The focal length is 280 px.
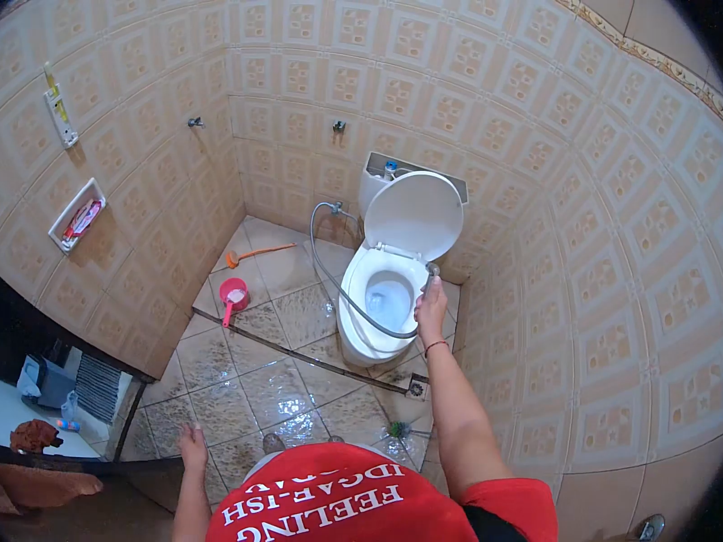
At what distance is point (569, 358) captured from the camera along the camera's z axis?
58.5 cm

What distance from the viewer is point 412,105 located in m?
0.883

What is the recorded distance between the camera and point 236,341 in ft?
4.336

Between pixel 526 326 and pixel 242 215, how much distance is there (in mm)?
1634

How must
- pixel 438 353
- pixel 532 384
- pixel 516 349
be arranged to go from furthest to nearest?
pixel 516 349 > pixel 532 384 > pixel 438 353

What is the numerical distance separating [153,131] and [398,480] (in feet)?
3.649

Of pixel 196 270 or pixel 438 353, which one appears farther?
pixel 196 270

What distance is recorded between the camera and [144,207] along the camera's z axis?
742mm

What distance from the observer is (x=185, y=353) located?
1209 mm

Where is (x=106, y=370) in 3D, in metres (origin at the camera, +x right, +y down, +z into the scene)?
(-1.398, 0.558, 0.975)

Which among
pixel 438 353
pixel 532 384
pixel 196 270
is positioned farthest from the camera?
pixel 196 270

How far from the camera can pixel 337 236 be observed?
63.58 inches

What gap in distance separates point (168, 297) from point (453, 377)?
1228 millimetres

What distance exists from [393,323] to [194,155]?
1.113m

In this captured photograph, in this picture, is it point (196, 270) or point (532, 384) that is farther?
point (196, 270)

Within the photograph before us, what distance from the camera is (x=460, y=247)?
4.982 feet

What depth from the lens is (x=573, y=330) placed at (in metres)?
0.614

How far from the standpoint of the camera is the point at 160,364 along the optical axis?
43.13 inches

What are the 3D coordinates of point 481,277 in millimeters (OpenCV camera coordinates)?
(649, 33, 1398)

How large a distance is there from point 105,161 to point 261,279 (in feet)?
3.467

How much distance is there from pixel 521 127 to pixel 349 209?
922 millimetres

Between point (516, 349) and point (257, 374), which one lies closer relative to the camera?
point (516, 349)

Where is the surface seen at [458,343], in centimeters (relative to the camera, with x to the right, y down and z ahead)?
(54.2, 39.9, 144.5)
